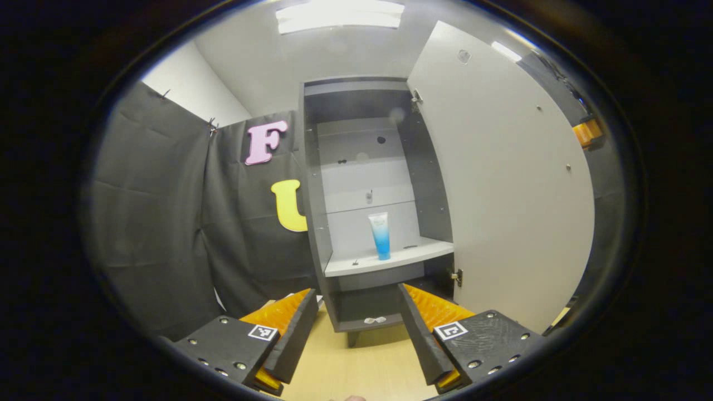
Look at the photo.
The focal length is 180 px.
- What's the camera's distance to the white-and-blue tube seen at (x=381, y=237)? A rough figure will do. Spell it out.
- Four hundred sixty-five millimetres.
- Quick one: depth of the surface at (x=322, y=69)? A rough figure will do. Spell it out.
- One thousand seven hundred sixty-three millimetres.
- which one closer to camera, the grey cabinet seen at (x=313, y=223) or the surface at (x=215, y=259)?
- The grey cabinet seen at (x=313, y=223).
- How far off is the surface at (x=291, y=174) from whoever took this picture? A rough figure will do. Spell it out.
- One thousand twenty-nine millimetres.
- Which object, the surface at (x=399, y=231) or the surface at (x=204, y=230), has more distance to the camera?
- The surface at (x=204, y=230).
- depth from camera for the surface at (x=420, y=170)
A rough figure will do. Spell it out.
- Six hundred twenty-two millimetres.
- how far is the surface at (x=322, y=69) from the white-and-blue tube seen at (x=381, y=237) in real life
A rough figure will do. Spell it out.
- Two thousand five hundred eighty-one millimetres.
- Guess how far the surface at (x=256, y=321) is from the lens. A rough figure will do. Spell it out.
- Seventy-six millimetres.
